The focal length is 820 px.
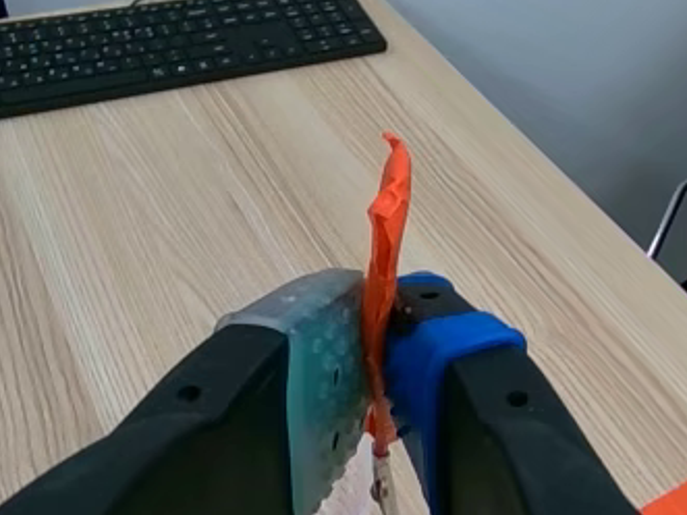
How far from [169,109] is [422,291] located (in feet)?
2.035

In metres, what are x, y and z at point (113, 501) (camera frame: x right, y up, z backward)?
(-0.020, -0.021, -0.072)

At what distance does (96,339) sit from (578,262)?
13.33 inches

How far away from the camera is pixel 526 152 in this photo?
690 millimetres

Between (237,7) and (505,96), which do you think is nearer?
(237,7)

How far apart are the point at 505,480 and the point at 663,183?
96.8 cm

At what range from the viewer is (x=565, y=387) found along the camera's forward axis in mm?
512

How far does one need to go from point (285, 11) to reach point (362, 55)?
0.288 ft

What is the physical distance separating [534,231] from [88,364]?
330mm

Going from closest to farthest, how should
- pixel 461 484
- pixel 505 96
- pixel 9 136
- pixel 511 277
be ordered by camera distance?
pixel 461 484 < pixel 511 277 < pixel 9 136 < pixel 505 96

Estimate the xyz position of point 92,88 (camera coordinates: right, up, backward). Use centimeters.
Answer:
(-20.3, 13.8, -70.3)

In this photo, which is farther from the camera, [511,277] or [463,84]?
[463,84]

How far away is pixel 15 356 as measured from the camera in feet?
1.710

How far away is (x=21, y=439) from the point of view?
1.576ft

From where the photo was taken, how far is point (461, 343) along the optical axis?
101 mm

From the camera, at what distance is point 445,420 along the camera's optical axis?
0.341 ft

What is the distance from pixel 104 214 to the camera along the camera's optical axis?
61.4cm

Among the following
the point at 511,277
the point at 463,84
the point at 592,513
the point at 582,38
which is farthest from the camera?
the point at 582,38

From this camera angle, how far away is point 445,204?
63.8 centimetres

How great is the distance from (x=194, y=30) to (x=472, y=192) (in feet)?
1.004

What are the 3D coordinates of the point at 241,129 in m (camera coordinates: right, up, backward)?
(-0.082, 0.105, -0.692)

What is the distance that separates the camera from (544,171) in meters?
0.672

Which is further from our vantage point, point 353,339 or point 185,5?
point 185,5
